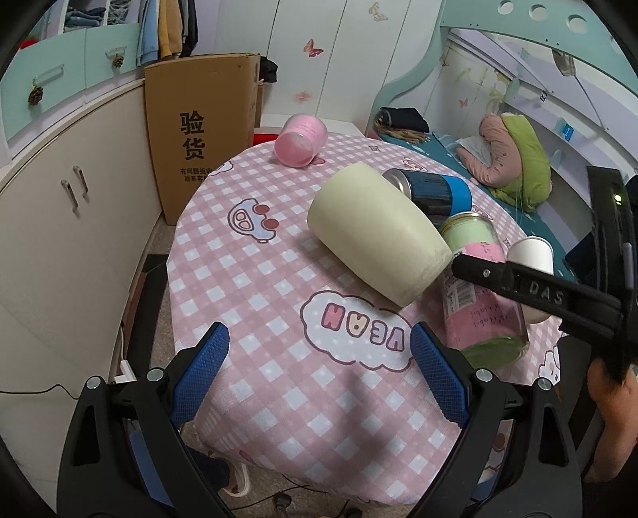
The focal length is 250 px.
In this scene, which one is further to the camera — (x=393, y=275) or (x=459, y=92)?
(x=459, y=92)

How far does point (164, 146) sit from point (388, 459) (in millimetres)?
1146

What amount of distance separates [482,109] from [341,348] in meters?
2.25

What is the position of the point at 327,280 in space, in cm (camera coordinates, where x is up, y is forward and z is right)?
(-2.0, 20.3, 0.7)

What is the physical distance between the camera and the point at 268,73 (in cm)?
105.3

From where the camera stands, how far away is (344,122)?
1.50 meters

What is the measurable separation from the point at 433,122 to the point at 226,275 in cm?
197.3

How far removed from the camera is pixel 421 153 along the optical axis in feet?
4.19

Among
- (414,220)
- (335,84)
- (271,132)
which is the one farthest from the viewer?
(335,84)

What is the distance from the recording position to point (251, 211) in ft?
0.80

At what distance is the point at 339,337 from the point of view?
0.557 ft

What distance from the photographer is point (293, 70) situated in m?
1.21

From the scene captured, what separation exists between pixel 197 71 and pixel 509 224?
3.360 ft

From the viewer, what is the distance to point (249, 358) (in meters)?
0.15

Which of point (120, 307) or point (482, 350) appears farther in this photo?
point (120, 307)

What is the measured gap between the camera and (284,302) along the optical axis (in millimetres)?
182

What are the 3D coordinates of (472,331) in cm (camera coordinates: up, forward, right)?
(-5.1, 13.7, 10.3)
